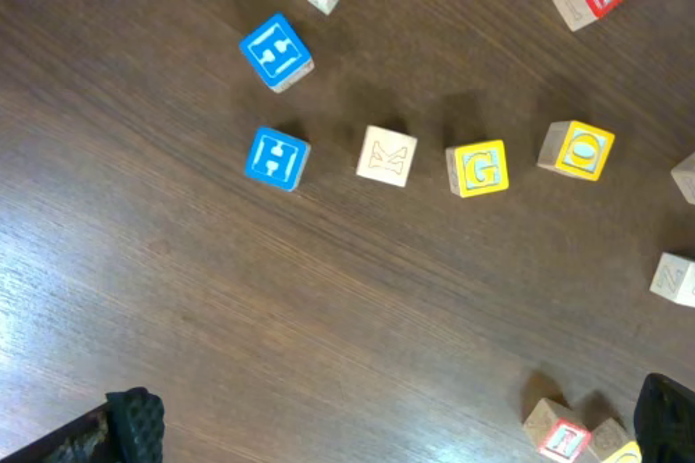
(1) Holding the gripper in place, would the block seen at (275, 50) need a rightward shift to come in line with it?
[A] Yes
[B] No
Solution: A
(2) To line up with the blue-framed cube seen at (281, 152), should the gripper sidestep left or right?
[A] right
[B] left
Solution: B
(3) Does pushing the gripper 11 centimeters ahead make its fingertips undershoot the block seen at (275, 50)?
[A] Yes
[B] No
Solution: A
